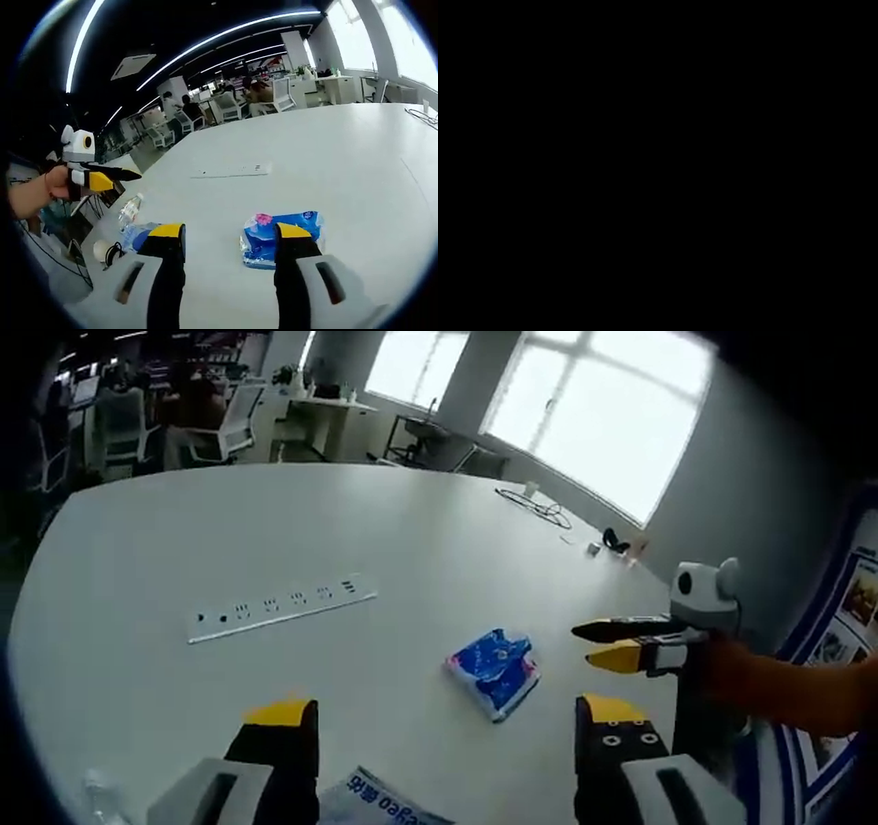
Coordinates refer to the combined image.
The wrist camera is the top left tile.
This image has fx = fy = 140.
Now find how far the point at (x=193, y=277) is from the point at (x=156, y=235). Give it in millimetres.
The distance of the point at (x=156, y=235) from the point at (x=193, y=277) is about 210 millimetres.
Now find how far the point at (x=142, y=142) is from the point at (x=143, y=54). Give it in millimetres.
The distance of the point at (x=143, y=54) from the point at (x=142, y=142) is about 3519 millimetres.
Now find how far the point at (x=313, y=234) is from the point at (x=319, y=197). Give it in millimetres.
The distance of the point at (x=319, y=197) from the point at (x=313, y=234) is about 116 millimetres.
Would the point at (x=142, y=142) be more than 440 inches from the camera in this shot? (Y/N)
N.
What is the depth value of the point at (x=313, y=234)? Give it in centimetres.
The distance between the lens and the point at (x=313, y=234) is 16.7 centimetres.
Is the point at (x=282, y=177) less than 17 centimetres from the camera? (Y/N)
N.
